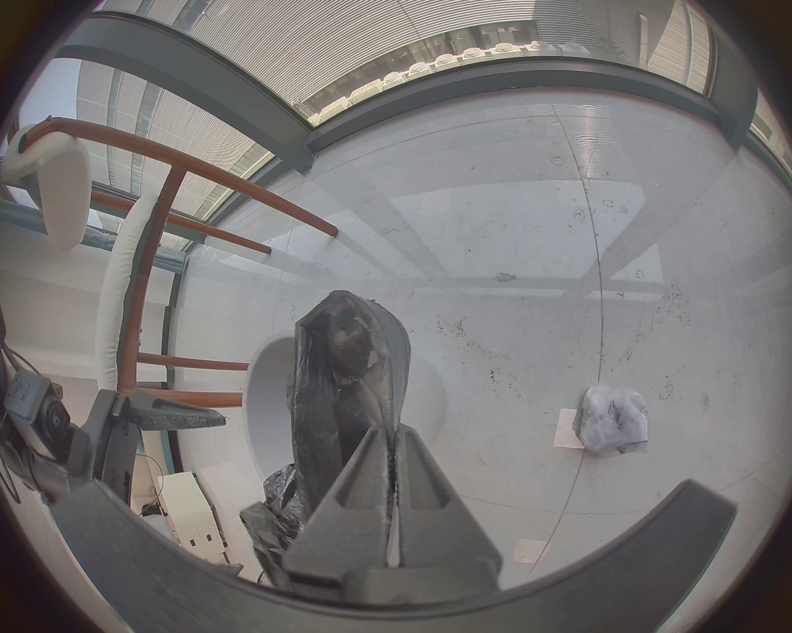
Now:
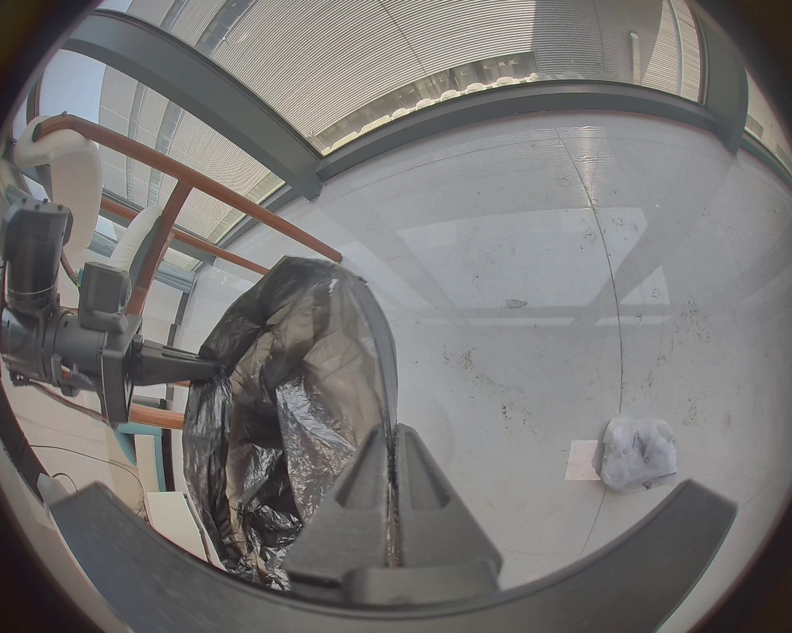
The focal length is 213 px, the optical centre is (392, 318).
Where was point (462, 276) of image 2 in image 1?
[455, 250]
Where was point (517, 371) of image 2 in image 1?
[505, 339]
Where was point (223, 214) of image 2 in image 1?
[209, 189]
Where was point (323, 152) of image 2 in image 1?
[313, 122]
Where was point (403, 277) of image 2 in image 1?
[398, 249]
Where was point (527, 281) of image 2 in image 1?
[517, 255]
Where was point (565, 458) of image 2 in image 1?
[547, 420]
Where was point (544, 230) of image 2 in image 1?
[535, 208]
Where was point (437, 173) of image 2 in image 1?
[432, 146]
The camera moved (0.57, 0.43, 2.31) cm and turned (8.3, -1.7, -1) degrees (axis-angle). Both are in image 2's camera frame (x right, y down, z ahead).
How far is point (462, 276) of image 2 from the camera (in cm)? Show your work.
Same point in image 1: (455, 250)
Lens distortion: small
Corrected for the turn = (455, 250) rotated by (-8.3, 1.7, 1) degrees = (461, 283)
Parallax in y = 283 - 276 = 7 px, too small to triangulate
Depth ≈ 35.1 cm
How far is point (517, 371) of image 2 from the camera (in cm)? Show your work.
Same point in image 1: (505, 339)
Lens distortion: too large to triangulate
Depth ≈ 27.2 cm
